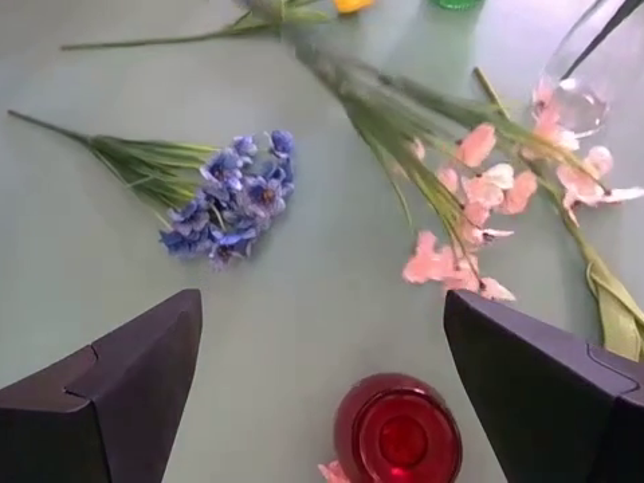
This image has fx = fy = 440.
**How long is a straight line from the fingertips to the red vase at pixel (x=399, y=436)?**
4.0 in

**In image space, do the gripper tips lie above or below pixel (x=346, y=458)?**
above

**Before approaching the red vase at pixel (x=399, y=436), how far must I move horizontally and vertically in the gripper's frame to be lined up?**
1.3 in to the right and 3.4 in down

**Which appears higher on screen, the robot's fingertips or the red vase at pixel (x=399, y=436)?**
the robot's fingertips

